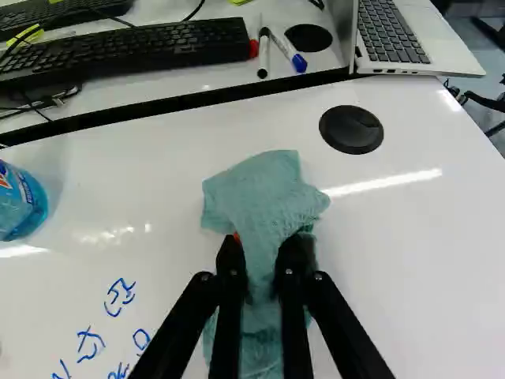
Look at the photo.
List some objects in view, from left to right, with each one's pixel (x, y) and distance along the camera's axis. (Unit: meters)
- black keyboard: [222, 40], 0.310 m
- marker pen: [254, 42], 0.319 m
- marker pen: [264, 32], 0.333 m
- marker pen: [300, 65], 0.303 m
- silver laptop: [375, 36], 0.325 m
- black keyboard: [387, 35], 0.327 m

